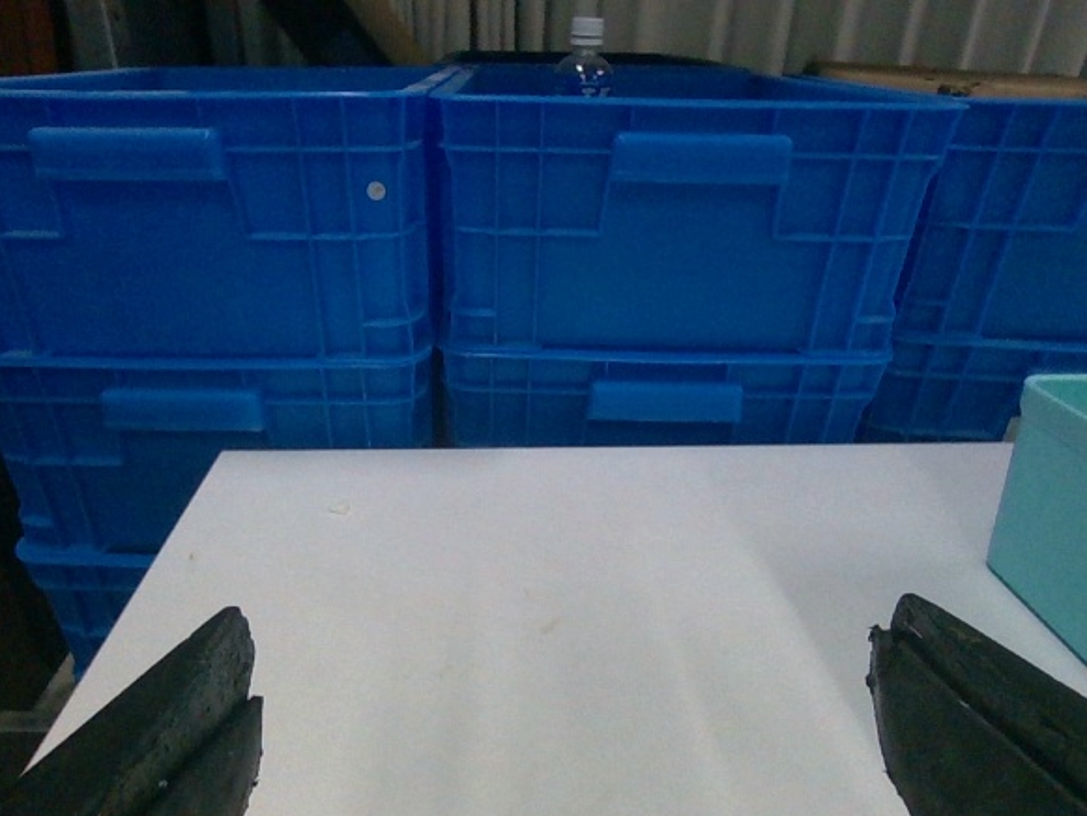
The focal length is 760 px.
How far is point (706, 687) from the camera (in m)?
0.330
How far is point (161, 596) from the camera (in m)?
0.380
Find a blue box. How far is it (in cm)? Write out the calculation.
Pixel: (702, 210)
Edges: (445, 207), (918, 211)
Apparent span = √((918 − 445)² + (211 − 207)²) = 473 px
True span ≈ 29.9 cm
Depth = focal length × true span / apparent span = 760 × 29.9 / 473 = 48.0 cm
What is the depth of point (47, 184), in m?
0.422
